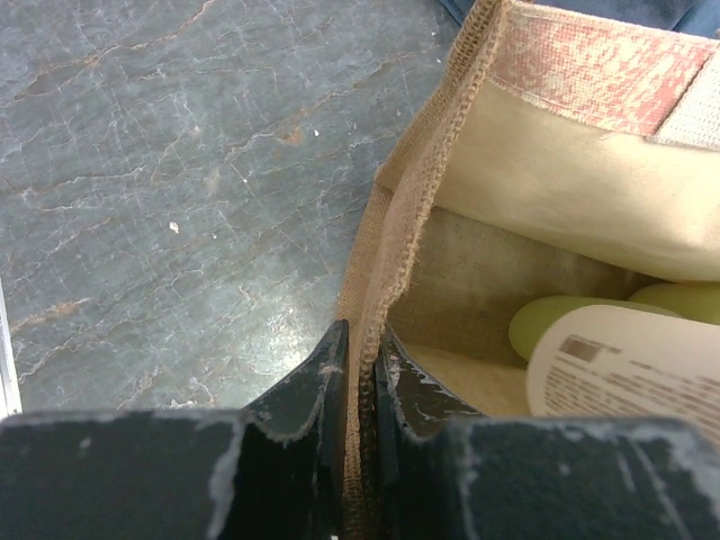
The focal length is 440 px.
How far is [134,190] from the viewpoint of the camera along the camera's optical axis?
0.368 meters

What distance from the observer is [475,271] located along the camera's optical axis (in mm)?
368

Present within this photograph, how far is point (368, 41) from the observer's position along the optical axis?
0.377m

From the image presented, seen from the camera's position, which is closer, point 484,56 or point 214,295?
point 484,56

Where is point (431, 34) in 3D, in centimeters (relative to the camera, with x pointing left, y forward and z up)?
(-5.6, 37.9, 20.4)

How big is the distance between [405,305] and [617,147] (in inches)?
9.11

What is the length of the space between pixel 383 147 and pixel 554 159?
0.738 feet

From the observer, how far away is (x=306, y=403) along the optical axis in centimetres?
8.1

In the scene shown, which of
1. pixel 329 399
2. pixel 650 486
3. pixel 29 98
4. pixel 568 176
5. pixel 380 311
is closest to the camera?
pixel 650 486

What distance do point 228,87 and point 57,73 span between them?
0.472 feet

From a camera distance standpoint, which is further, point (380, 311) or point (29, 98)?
point (29, 98)

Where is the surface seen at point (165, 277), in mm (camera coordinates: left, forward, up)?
(170, 368, -7)

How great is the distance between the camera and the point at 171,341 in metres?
0.368

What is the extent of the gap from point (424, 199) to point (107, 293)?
34.4cm

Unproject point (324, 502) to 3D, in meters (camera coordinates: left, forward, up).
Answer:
(0.007, 0.070, -0.038)

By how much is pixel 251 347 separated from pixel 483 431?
1.175 feet

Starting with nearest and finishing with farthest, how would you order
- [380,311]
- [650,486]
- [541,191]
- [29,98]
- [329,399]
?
1. [650,486]
2. [329,399]
3. [380,311]
4. [541,191]
5. [29,98]

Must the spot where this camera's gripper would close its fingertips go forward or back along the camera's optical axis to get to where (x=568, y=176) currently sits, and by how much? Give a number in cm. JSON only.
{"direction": "forward", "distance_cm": 2.9}

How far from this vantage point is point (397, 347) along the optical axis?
0.381 ft

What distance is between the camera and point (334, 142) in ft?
1.230

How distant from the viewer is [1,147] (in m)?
0.364

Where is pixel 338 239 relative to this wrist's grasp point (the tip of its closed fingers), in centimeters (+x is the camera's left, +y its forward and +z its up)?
(2.2, 22.6, 4.5)

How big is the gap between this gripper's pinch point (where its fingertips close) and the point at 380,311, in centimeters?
3.7

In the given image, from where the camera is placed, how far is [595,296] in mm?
374

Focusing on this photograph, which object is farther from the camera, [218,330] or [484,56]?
[218,330]

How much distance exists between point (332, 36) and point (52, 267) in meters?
0.308

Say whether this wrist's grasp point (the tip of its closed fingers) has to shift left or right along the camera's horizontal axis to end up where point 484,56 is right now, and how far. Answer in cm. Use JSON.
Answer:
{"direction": "right", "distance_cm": 3.3}
